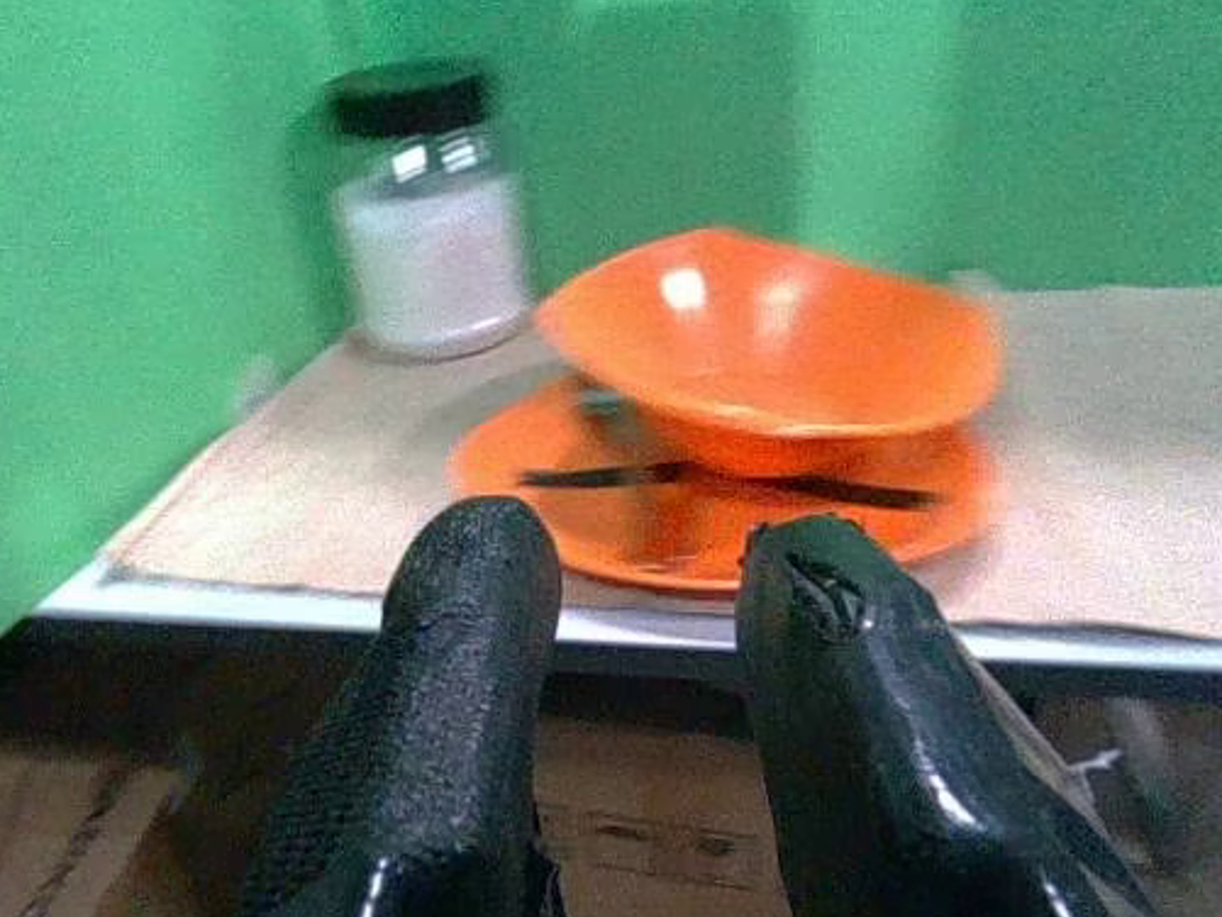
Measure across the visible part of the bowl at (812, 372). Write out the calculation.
Real span: about 18.4 cm
Edges: (541, 304), (972, 412)
Apparent span = sqrt((972 - 541)^2 + (412 - 304)^2) = 444 px
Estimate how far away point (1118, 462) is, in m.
0.44
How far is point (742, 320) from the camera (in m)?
0.50
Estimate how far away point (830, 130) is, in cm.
57.9
